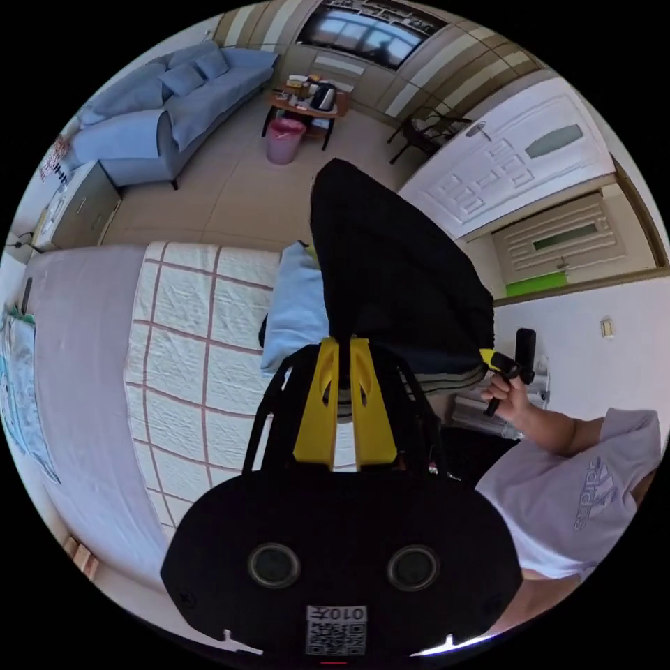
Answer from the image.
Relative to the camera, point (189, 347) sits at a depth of 38.1 cm.
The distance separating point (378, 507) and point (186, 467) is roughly 58.0 cm.
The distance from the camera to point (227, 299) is 41.8 cm.
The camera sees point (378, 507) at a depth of 4.2 cm.
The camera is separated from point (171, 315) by 36.6 cm.
